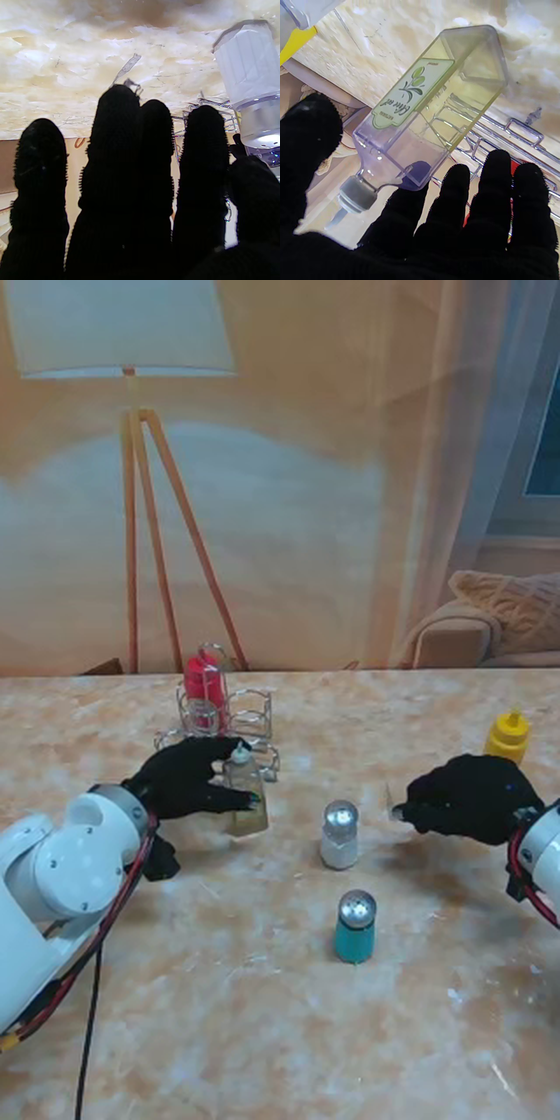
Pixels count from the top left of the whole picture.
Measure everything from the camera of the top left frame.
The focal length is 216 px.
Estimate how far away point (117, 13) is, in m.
0.136
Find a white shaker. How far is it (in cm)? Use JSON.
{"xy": [255, 84], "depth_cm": 15.2}
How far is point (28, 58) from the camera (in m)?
0.164
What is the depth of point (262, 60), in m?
0.153
